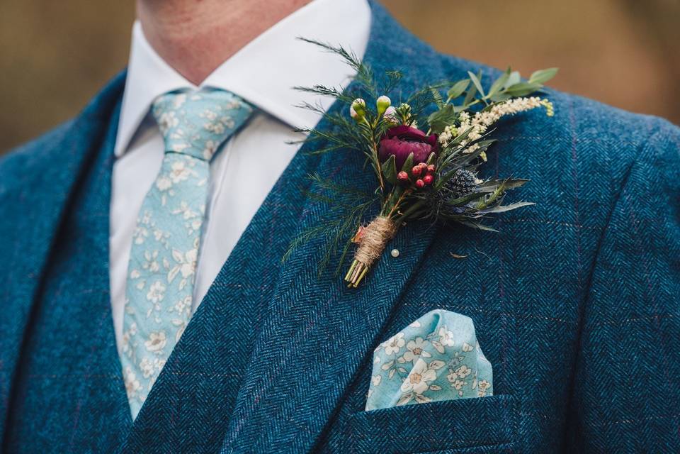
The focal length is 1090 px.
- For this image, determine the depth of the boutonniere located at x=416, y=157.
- 627 mm
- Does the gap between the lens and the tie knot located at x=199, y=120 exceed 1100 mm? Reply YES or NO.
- NO
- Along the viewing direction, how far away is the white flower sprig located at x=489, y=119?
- 659 mm
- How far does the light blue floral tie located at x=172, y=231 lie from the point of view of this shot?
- 703 mm
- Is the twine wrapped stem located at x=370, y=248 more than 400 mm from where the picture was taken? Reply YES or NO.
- YES
